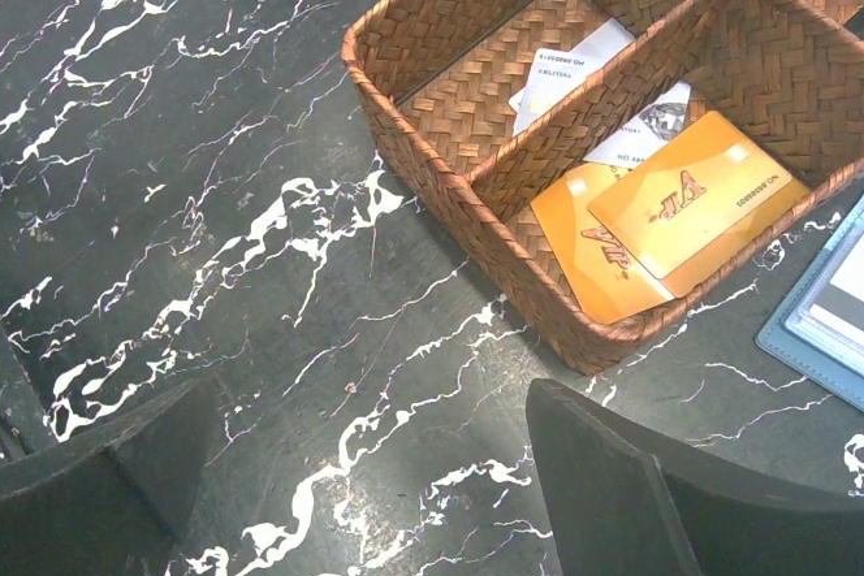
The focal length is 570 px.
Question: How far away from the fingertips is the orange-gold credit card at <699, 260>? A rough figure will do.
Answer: 0.21 m

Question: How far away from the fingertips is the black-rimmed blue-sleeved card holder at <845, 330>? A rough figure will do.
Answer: 0.24 m

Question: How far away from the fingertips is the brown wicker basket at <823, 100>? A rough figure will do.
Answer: 0.24 m

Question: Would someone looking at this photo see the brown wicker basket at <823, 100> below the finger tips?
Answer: no

